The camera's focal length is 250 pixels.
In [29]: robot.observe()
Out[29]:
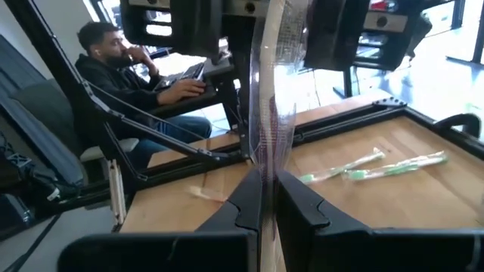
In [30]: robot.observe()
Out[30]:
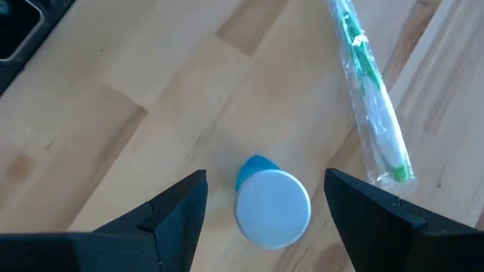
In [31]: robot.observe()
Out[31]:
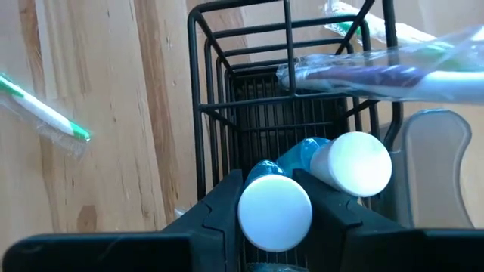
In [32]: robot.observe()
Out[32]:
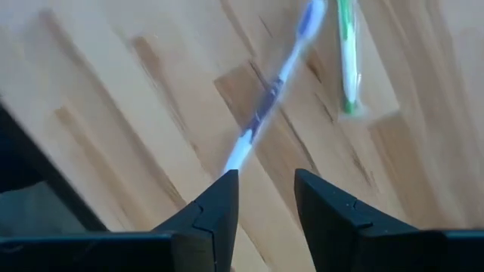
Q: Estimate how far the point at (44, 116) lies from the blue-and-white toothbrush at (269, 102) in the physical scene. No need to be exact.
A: 21 cm
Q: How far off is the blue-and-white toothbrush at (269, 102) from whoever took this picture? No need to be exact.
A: 22 cm
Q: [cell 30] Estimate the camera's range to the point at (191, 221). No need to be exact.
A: 8 cm
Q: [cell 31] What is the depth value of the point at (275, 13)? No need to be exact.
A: 19 cm
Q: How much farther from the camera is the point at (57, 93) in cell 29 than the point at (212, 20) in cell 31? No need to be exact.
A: 100 cm
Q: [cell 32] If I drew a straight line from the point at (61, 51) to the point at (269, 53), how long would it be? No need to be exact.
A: 18 cm
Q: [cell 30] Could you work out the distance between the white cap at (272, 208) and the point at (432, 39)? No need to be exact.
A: 18 cm
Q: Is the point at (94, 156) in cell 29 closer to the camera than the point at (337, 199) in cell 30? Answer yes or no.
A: no
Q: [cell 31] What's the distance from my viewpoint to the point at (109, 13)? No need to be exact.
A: 20 cm
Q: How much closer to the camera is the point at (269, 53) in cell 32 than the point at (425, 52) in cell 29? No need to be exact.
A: 291 cm
